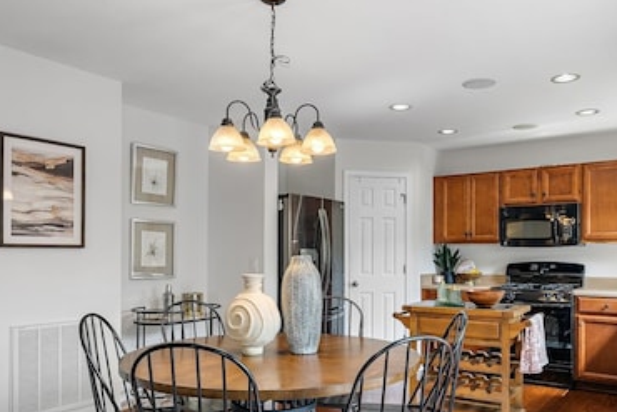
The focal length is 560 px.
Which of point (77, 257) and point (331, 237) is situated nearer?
point (77, 257)

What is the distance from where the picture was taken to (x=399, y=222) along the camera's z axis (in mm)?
5621

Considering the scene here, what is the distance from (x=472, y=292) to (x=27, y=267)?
274 cm

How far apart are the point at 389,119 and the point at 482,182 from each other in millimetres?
1474

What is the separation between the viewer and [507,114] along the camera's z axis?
454 centimetres

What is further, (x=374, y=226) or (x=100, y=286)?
(x=374, y=226)

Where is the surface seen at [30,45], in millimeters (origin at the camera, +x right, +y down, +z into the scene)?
(-1516, -863, 3215)

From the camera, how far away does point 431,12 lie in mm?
2727

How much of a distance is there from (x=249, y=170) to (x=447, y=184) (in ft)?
7.12

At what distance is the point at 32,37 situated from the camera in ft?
10.1

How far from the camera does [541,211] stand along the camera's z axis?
5240 millimetres

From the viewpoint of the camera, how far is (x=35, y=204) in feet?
10.9

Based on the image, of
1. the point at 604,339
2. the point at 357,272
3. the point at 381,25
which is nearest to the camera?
the point at 381,25

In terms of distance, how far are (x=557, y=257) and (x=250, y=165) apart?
3.13 m

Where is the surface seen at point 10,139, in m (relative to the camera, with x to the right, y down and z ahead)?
(-1.65, -0.36, 3.22)

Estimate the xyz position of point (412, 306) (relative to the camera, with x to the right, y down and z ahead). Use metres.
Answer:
(0.71, 0.68, 3.71)

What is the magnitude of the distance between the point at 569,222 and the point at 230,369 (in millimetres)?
4111

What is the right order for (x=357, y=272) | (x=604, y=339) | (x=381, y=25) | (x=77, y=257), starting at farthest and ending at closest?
1. (x=357, y=272)
2. (x=604, y=339)
3. (x=77, y=257)
4. (x=381, y=25)

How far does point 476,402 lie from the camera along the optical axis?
3.81m

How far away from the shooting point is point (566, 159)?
542 centimetres

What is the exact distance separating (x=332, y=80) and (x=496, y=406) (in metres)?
2.50

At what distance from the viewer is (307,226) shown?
199 inches

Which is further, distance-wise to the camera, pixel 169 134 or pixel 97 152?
pixel 169 134
